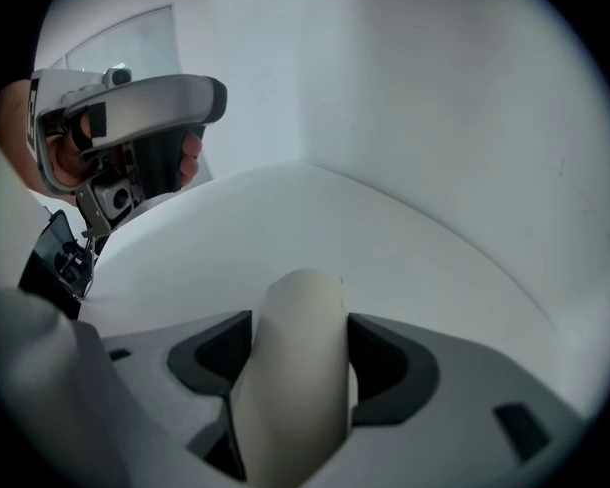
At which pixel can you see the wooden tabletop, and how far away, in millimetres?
I can't find the wooden tabletop in this picture.
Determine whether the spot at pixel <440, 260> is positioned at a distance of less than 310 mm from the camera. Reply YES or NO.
YES
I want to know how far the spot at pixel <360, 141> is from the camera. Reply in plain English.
Maybe 219 mm.
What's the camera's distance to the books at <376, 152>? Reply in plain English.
I don't see any books in this image.
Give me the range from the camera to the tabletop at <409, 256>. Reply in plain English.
The camera is 142 mm from the tabletop at <409, 256>.
